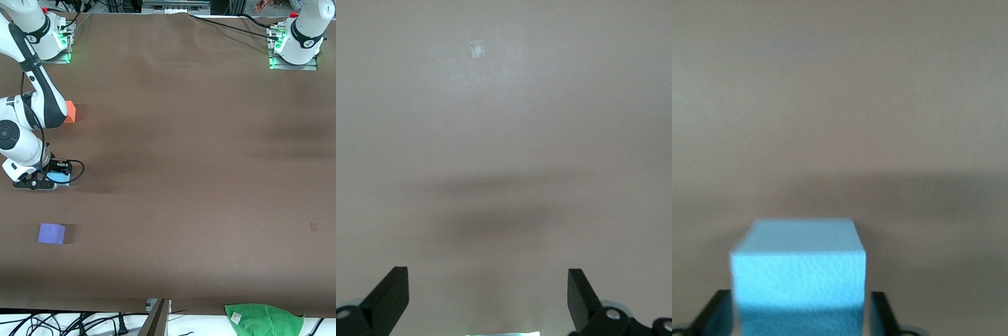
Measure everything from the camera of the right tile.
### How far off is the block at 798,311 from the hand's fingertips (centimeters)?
2.9 cm, roughly.

